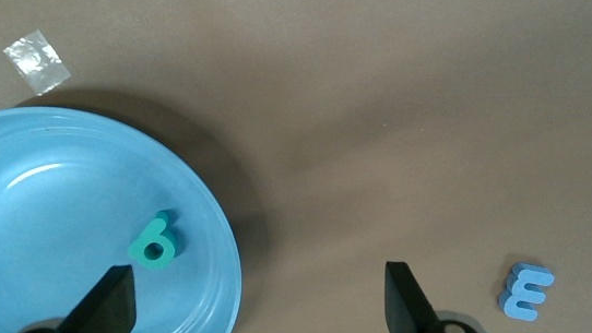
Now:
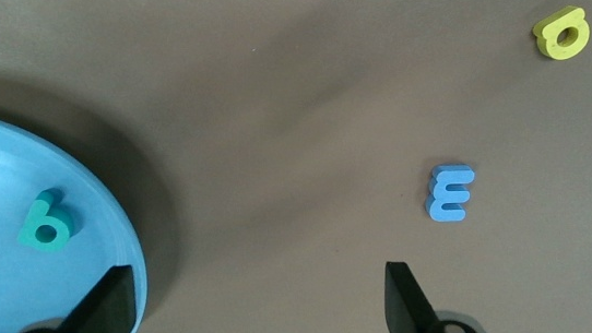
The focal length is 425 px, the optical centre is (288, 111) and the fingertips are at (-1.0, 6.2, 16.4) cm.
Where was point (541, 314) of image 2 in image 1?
out of view
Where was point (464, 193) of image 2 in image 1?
[540, 295]
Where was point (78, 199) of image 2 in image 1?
[188, 224]
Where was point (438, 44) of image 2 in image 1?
[544, 151]
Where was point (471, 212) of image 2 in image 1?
[542, 314]
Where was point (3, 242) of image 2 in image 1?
[112, 251]
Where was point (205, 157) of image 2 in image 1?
[310, 205]
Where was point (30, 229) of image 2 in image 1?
[141, 244]
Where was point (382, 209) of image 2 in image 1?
[459, 293]
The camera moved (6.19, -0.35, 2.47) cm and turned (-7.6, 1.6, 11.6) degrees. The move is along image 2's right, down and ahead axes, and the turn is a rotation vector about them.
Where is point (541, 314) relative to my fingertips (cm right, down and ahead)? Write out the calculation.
Same point in image 1: out of view, so can't triangulate
Depth ~ 31.3 cm
Right of the camera ~ 18.9 cm
Down from the camera ~ 15.2 cm
Offset = (right, down, depth) - fingertips = (18.9, 15.2, 31.3) - (-1.0, 6.2, 16.4) = (19.9, 9.0, 14.9) cm
Is that point where the fingertips would close? no
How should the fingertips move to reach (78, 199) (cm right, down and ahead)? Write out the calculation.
Same point in image 1: (188, 224)
Lens distortion: small
With the camera's turn undone = (188, 224) rotated by (7.6, -1.6, -11.6) degrees = (197, 185)
Shift in x = 197 - 78 = 119 px
Pixels from centre = 197 - 288 = -91 px
Depth = (focal length * move right - pixels from centre * move ahead) / shift = (425 * 6.19 - (-91) * 2.47) / 119 = (2630.75 - (-224.77)) / 119 = 2855.52 / 119 = 24.0 cm
Right of the camera = (x - centre x) * depth / focal length = (78 - 288) * 24.0 / 425 = -11.9 cm
Down from the camera = (y - centre y) * depth / focal length = (199 - 111) * 24.0 / 425 = 5.0 cm
Offset = (right, down, depth) - fingertips = (-11.9, 5.0, 24.0) - (-1.0, 6.2, 16.4) = (-10.9, -1.2, 7.6) cm
Is that point where the fingertips would close? no
